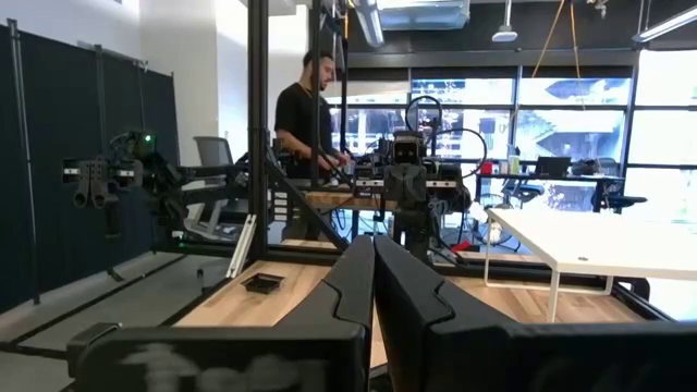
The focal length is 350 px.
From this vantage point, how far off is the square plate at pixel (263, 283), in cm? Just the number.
67.0
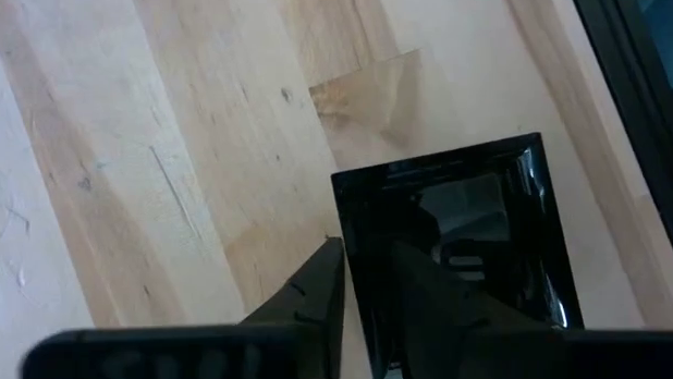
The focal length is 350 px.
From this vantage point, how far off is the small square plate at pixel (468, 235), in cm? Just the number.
10.0
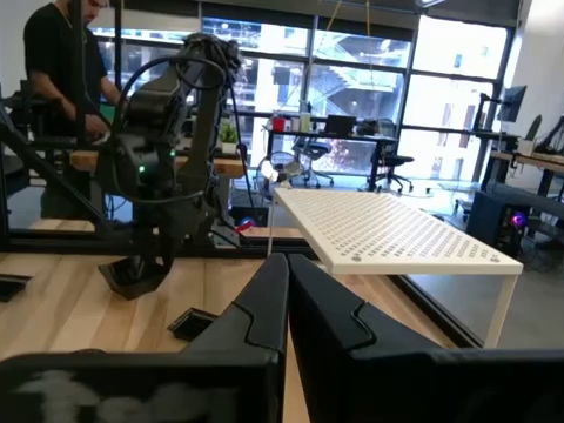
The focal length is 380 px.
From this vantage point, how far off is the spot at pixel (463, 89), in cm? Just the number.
484.2
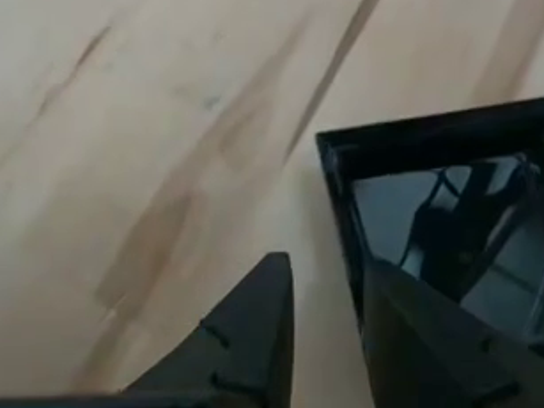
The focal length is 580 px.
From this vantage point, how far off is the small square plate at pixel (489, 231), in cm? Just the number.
13.4
